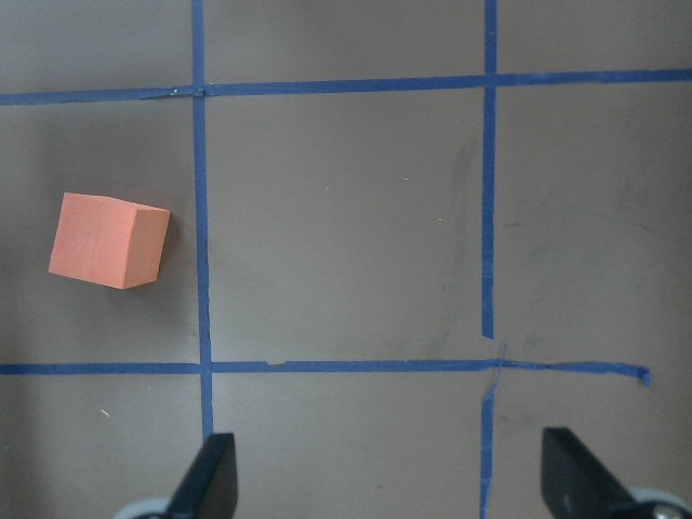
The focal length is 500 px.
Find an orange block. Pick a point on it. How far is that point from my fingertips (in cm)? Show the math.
Where the fingertips would meet: at (385, 442), depth ≈ 16.0 cm
Orange block: at (109, 238), depth ≈ 37.3 cm
Forward = object depth − fingertip depth = 37.3 − 16.0 = 21.3 cm
Right of the fingertips ≈ -18.9 cm
Down from the fingertips ≈ -7.5 cm
Distance = √(forward² + right² + down²) = √(21.3² + (-18.9)² + (-7.5)²) = 29.4 cm
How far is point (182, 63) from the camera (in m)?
0.420
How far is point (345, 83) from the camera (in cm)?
41.5
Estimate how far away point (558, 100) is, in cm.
40.8
